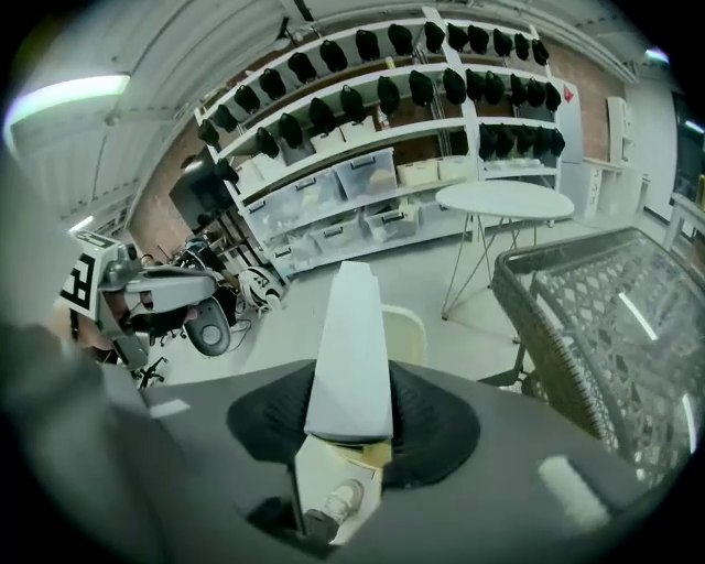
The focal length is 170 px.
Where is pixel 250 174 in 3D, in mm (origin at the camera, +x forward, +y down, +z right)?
(1100, -893, -884)

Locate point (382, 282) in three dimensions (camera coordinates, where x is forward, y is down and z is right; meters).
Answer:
(1.321, 0.005, 0.206)

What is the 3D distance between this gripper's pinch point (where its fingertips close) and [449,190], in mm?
763

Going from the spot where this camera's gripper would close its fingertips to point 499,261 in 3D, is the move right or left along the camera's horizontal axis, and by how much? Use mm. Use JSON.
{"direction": "right", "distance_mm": 243}

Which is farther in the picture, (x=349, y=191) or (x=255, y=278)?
(x=255, y=278)

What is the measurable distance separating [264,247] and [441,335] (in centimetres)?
165.7

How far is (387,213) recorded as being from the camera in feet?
3.85

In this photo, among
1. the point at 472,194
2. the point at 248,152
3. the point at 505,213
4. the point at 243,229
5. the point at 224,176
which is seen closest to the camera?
the point at 505,213

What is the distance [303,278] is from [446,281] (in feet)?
4.65

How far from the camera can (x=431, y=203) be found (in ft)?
3.60

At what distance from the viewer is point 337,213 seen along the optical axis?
1.28m

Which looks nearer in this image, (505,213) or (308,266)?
(505,213)

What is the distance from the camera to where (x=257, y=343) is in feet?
4.07

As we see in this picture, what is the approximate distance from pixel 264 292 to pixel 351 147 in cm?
140.9

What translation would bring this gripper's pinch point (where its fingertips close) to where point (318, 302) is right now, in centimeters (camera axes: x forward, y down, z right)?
(127.7, 12.1, -31.7)

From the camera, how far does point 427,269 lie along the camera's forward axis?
1256 millimetres

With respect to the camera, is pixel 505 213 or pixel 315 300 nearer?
pixel 505 213

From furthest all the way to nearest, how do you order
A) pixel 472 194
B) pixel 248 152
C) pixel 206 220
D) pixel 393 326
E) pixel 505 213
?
pixel 206 220 → pixel 248 152 → pixel 472 194 → pixel 505 213 → pixel 393 326

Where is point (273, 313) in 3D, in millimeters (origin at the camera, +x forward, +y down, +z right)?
(1479, 301, -798)

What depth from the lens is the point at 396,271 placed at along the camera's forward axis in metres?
1.37

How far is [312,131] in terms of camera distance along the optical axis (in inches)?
40.57

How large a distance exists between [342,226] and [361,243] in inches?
11.13

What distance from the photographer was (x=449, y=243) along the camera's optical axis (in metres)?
1.41

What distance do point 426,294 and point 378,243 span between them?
2.028 feet

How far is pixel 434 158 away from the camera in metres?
1.39

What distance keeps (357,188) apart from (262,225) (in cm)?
91.2

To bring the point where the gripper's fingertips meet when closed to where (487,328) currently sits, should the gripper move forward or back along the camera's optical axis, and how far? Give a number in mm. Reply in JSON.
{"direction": "forward", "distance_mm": 627}
